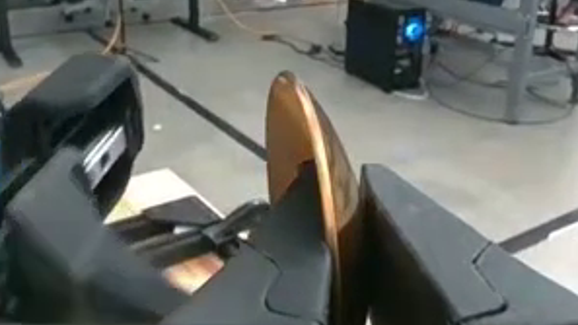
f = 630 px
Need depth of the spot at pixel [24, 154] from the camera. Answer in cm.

19.5

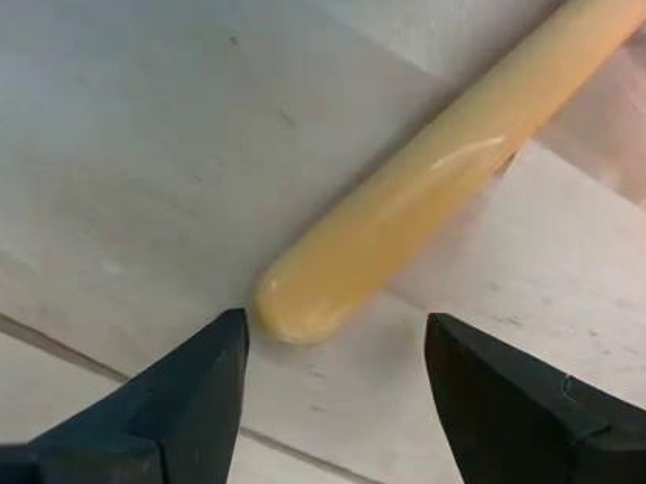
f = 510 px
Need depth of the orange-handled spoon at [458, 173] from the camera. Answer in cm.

10.1

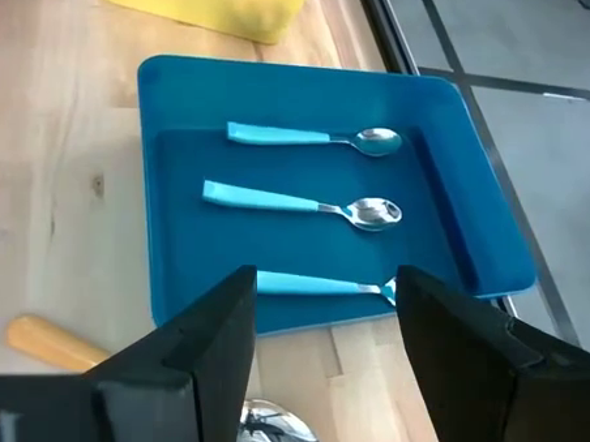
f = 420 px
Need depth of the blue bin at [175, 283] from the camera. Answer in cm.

28.2

